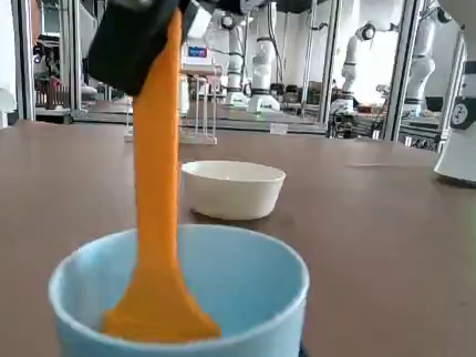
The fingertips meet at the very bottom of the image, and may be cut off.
Operator: what's the in-plane offset to the brush seen at x=154, y=207 from the tool tip's line
Give it in centimetres. Roughly is fine. Use a full sentence.
Robot: Aiming the tool tip at the brush seen at x=154, y=207 without moving forward requires 1 centimeter left and 6 centimeters up.
Operator: How far off are the gripper fingertips from the blue cup seen at x=178, y=350 in centimetres? Roughly is fine. Use a full sentence.
Robot: The distance separating the blue cup seen at x=178, y=350 from the fingertips is 7 centimeters.
Operator: What distance is the brush seen at x=154, y=207 from the camera at in centimetres? Roughly is fine. Use a full sentence.
Robot: The image puts the brush seen at x=154, y=207 at a depth of 12 centimeters.
